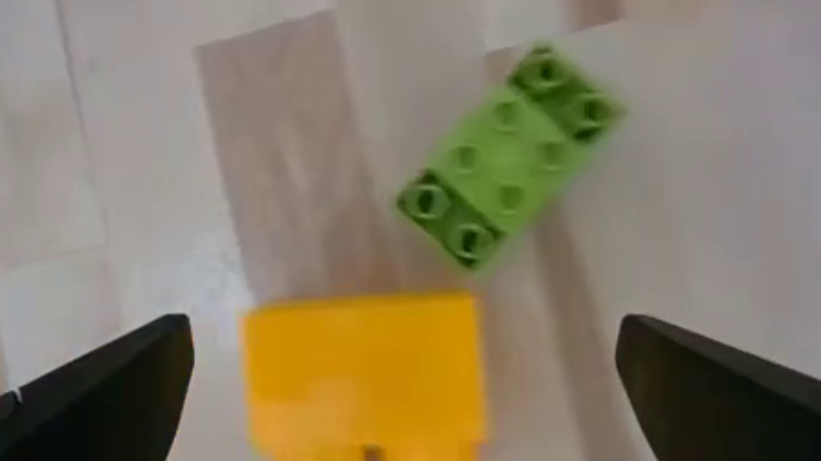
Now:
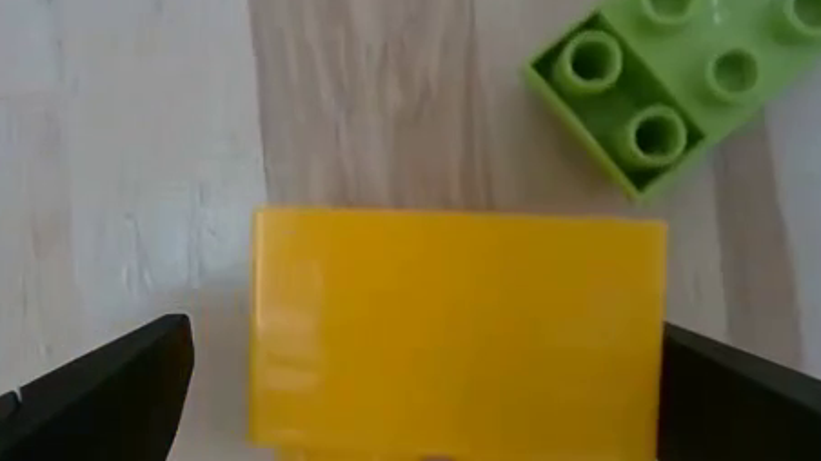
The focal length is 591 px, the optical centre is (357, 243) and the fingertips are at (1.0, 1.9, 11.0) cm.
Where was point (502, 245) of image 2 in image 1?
[386, 320]
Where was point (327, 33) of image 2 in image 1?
[274, 182]
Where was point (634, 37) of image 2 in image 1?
[454, 181]
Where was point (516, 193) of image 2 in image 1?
[411, 272]
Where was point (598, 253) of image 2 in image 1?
[439, 319]
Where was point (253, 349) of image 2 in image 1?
[248, 400]
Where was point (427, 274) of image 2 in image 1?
[345, 342]
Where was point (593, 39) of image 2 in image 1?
[425, 188]
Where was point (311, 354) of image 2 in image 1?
[283, 397]
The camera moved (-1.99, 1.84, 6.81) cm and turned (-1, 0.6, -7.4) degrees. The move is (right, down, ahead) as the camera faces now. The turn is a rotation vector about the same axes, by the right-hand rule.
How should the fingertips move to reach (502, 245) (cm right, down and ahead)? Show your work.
In image 1: (386, 320)
Lens distortion: small
With the camera's turn undone = (386, 320) rotated by (1, -0.6, 7.4) degrees = (370, 312)
Disparity in x = 370 - 502 = -132 px
Pixels from centre = 370 - 357 = 13 px
Depth = (focal length × move right - pixels from centre × move ahead) / disparity = (591 × (-1.99) - 13 × 6.81) / (-132) = (-1176.09 - 88.53) / (-132) = -1264.62 / (-132) = 9.6 cm
Right of the camera = (x - centre x) × depth / focal length = (502 - 357) × 9.6 / 591 = 2.4 cm
Down from the camera = (y - centre y) × depth / focal length = (245 - 243) × 9.6 / 591 = 0.0 cm
Offset = (right, down, depth) - fingertips = (2.4, 0.0, 9.6) - (1.0, 1.9, 11.0) = (1.4, -1.9, -1.4) cm
Is that point where the fingertips would close? no
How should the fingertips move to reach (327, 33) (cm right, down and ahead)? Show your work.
In image 1: (274, 182)
Lens distortion: small
With the camera's turn undone = (274, 182) rotated by (1, -0.6, 7.4) degrees = (277, 161)
Disparity in y = 161 - 33 = 128 px
Pixels from centre = 161 - 243 = -82 px
Depth = (focal length × move down - pixels from centre × move ahead) / disparity = (591 × 1.84 - (-82) × 6.81) / 128 = (1087.44 - (-558.42)) / 128 = 1645.86 / 128 = 12.9 cm
Right of the camera = (x - centre x) × depth / focal length = (327 - 357) × 12.9 / 591 = -0.7 cm
Down from the camera = (y - centre y) × depth / focal length = (33 - 243) × 12.9 / 591 = -4.6 cm
Offset = (right, down, depth) - fingertips = (-0.7, -4.6, 12.9) - (1.0, 1.9, 11.0) = (-1.7, -6.5, 1.9) cm
Is that point where the fingertips would close? no
